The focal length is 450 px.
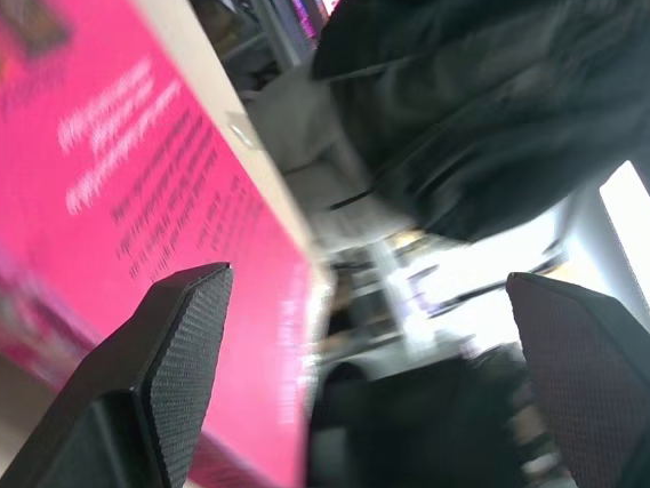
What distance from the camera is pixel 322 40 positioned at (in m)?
0.80

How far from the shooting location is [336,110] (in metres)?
0.80

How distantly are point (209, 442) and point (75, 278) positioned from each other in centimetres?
6.8

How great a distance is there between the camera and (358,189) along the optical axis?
819 millimetres

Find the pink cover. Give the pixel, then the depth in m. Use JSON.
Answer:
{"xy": [103, 172], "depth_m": 0.145}

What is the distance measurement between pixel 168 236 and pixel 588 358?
0.14 meters

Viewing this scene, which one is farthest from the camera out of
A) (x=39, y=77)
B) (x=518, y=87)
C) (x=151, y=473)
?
(x=518, y=87)

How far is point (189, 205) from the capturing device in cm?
18.5

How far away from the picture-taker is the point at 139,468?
66 mm

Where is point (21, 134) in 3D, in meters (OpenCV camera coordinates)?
(-0.081, -0.029, 0.120)

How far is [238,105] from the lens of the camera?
494 mm

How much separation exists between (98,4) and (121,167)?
0.08m

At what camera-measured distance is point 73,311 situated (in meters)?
0.11

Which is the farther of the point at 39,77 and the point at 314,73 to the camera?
the point at 314,73

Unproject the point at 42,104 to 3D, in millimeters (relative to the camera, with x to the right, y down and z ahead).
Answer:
(-82, -41, 131)

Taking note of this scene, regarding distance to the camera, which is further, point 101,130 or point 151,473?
point 101,130

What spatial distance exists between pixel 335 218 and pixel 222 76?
418mm

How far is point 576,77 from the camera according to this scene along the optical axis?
646 millimetres
